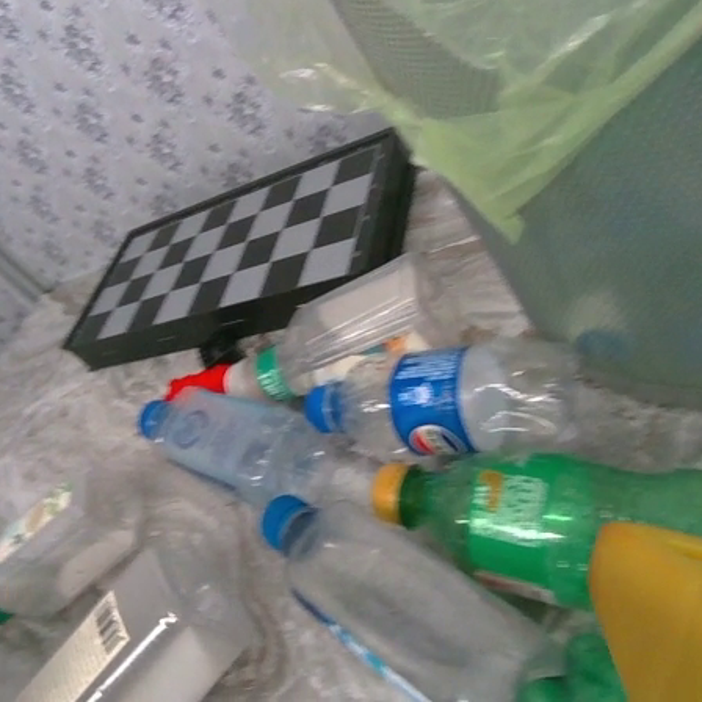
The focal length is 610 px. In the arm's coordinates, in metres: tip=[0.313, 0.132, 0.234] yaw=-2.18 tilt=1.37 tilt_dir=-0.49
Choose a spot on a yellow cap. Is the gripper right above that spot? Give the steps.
Yellow cap: at (387, 492)
Spot straight below the gripper: below the picture
Offset right in the picture ≈ -0.046 m
Offset up in the picture ≈ 0.130 m
Picture right, in the arm's axes = (cos(yaw), sin(yaw)) = (cos(-2.18), sin(-2.18)) = (-0.572, -0.820)
Picture up, in the arm's axes = (-sin(yaw), cos(yaw)) = (0.820, -0.572)
Move = offset right * picture right + offset up * picture up = -0.046 * (-0.572, -0.820) + 0.130 * (0.820, -0.572) = (0.133, -0.037) m
Target = tip + move = (0.313, 0.132) + (0.133, -0.037) = (0.446, 0.095) m
Length of the move = sqrt(0.133^2 + (-0.037)^2) = 0.138 m
Lined up (within 0.02 m)? 0.138 >= 0.02, so no
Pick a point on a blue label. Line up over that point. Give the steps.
Blue label: at (426, 397)
Spot straight below the gripper: below the picture
Offset right in the picture ≈ -0.012 m
Offset up in the picture ≈ 0.167 m
Picture right, in the arm's axes = (cos(yaw), sin(yaw)) = (cos(-2.18), sin(-2.18)) = (-0.572, -0.820)
Picture up, in the arm's axes = (-sin(yaw), cos(yaw)) = (0.820, -0.572)
Move = offset right * picture right + offset up * picture up = -0.012 * (-0.572, -0.820) + 0.167 * (0.820, -0.572) = (0.144, -0.086) m
Target = tip + move = (0.313, 0.132) + (0.144, -0.086) = (0.457, 0.046) m
Length of the move = sqrt(0.144^2 + (-0.086)^2) = 0.168 m
Lined up already (within 0.02 m)? 0.168 >= 0.02, so no
